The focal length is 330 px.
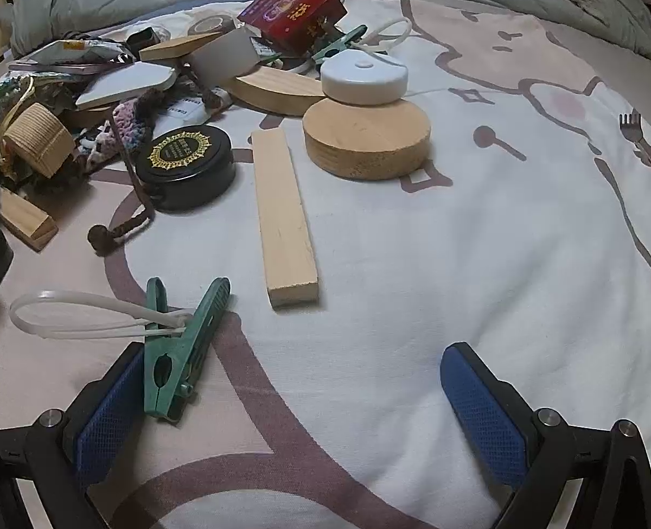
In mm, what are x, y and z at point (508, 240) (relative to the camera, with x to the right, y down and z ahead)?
(78, -9, 127)

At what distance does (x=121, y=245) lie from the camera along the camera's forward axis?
12.6cm

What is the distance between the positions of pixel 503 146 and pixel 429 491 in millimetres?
175

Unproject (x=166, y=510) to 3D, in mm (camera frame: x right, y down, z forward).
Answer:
(-45, 74, 71)

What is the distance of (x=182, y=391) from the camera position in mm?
90

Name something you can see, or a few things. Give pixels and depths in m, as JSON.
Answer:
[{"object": "wooden stick", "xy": [285, 219], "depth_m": 0.123}, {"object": "patterned bedsheet", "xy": [461, 230], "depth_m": 0.131}, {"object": "green clip", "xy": [184, 355], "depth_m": 0.093}]

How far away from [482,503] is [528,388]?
1.61 inches

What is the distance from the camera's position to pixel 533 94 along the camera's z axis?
8.43 inches

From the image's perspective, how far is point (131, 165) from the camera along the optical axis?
0.516 ft

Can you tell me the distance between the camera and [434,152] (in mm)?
161

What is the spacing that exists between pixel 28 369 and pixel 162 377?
0.067 meters

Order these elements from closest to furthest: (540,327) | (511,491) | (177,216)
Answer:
(511,491), (540,327), (177,216)

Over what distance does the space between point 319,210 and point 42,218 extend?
0.145m

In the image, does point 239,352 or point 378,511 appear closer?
point 378,511

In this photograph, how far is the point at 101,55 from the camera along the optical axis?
16.6 cm

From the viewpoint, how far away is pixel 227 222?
0.136 m

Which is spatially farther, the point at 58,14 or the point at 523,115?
the point at 58,14

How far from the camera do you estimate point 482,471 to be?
7.9cm
